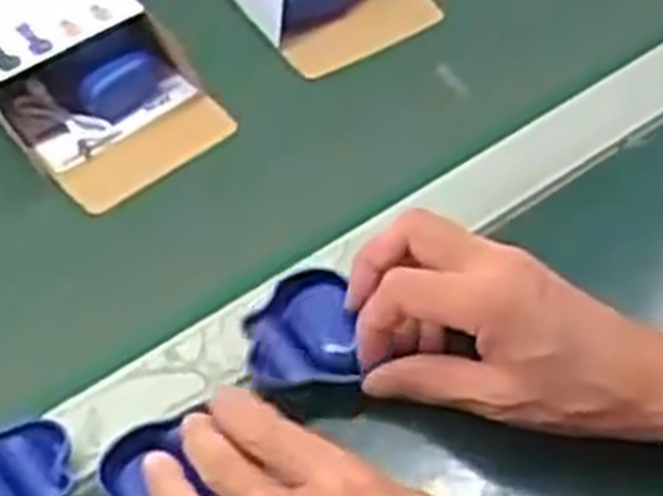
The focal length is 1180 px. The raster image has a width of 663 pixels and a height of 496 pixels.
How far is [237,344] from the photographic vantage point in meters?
0.532

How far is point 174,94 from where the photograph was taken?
661 millimetres

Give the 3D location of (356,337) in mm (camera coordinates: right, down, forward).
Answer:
(11, 37, 500)

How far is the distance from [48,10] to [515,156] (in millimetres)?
260

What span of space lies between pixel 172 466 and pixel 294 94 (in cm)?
25.5

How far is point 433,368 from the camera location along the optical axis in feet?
1.604

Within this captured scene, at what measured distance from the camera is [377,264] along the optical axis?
19.90 inches

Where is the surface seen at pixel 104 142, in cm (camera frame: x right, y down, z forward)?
(-12.2, -5.7, 63.6)

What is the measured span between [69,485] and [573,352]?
0.682 feet

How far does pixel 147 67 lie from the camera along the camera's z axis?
0.637 meters

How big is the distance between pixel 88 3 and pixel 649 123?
11.93 inches

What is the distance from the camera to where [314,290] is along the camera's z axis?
529 millimetres

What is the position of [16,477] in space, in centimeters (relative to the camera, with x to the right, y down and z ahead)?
(-12.9, 9.4, 50.1)

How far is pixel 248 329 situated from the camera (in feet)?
1.727

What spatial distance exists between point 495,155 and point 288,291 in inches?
5.20

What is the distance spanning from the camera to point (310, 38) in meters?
0.659

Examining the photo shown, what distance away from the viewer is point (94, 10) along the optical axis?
2.066ft
